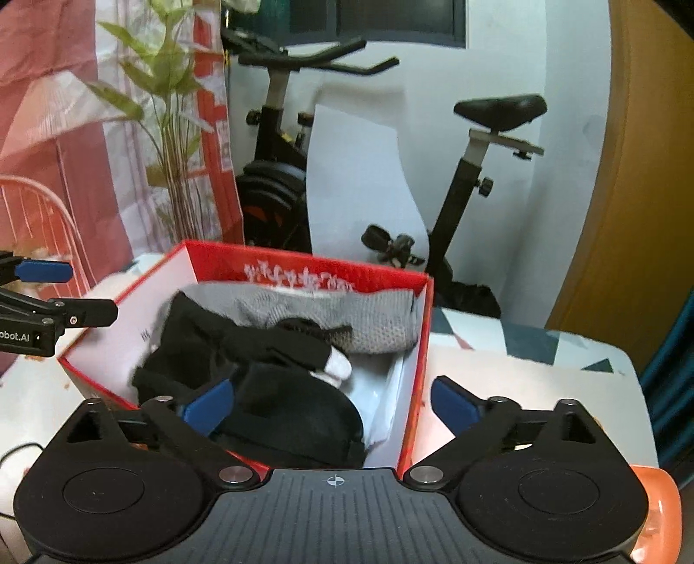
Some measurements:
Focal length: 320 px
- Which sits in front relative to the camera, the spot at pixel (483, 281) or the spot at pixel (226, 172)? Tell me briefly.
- The spot at pixel (226, 172), it seems.
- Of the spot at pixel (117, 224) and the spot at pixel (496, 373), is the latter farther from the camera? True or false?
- False
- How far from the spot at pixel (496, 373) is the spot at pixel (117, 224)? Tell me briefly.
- Looks like 28.8 in.
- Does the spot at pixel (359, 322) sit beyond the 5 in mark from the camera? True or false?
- True
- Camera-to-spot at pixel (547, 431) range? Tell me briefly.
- About 2.5 in from the camera.
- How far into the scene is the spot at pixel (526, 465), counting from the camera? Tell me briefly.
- Approximately 2.1 in.
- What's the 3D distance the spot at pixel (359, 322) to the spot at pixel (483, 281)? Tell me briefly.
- About 43.6 in.
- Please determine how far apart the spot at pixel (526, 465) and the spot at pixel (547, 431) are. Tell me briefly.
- Just about 0.7 in.
